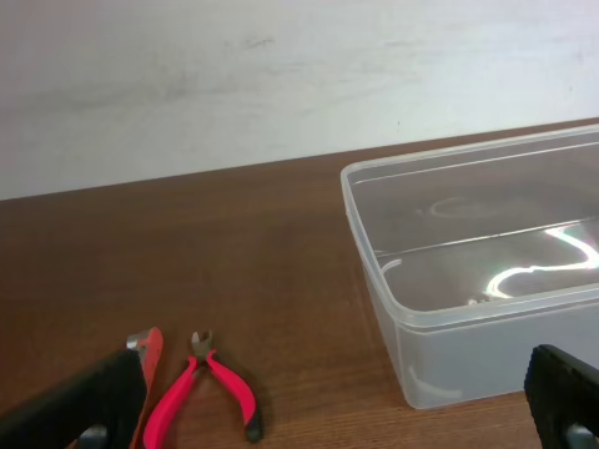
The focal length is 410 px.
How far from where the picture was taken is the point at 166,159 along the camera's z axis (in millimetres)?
635

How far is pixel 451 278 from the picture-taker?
347 millimetres

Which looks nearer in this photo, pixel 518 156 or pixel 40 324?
pixel 518 156

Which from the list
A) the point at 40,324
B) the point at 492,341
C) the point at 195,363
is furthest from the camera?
the point at 40,324

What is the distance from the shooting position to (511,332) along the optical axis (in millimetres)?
221

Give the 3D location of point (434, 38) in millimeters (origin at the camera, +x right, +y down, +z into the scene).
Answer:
(186, -256, 537)

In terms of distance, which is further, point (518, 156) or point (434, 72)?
point (434, 72)

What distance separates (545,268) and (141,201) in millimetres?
505

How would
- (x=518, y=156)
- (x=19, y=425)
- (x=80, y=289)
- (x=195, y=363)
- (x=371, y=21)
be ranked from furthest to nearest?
1. (x=371, y=21)
2. (x=80, y=289)
3. (x=518, y=156)
4. (x=195, y=363)
5. (x=19, y=425)

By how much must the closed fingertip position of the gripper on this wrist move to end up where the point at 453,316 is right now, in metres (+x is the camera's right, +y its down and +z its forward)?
(0.073, 0.015, 0.112)

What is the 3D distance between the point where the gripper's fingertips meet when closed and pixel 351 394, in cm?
19.8

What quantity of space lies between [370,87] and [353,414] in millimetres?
453

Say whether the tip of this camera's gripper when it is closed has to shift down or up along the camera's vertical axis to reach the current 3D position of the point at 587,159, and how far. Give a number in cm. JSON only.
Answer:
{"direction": "up", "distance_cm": 9.5}

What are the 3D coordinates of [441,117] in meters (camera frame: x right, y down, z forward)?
(0.215, -0.162, 0.595)

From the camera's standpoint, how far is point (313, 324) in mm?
332

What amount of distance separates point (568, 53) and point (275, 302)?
54.7 cm

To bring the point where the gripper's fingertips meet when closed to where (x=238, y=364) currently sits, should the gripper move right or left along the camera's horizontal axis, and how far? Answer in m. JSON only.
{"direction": "left", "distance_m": 0.054}

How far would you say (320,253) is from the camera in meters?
0.414

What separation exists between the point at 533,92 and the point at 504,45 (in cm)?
8.9

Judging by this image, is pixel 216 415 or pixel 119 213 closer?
pixel 216 415

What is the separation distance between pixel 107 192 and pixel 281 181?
264mm

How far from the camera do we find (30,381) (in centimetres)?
33.6

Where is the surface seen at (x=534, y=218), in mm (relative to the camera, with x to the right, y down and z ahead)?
(237, -6, 385)

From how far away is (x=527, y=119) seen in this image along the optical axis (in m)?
0.595

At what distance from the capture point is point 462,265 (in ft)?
1.181

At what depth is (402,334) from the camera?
8.71 inches

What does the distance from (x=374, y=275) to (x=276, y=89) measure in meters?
0.417
